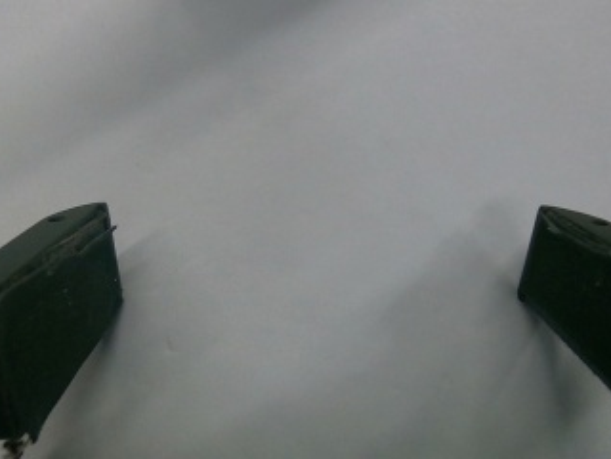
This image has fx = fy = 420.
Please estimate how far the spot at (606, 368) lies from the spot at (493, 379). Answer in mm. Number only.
31

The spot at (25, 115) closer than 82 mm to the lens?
No

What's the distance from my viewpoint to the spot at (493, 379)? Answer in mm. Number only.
92

